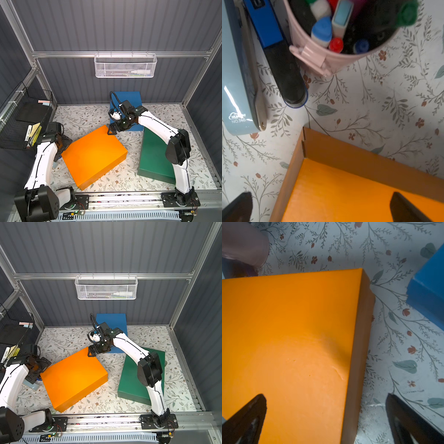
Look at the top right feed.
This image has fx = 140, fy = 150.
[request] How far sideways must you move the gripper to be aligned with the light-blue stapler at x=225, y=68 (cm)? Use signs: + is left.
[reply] +9.3
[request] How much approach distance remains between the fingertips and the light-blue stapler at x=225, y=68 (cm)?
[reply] 8.6
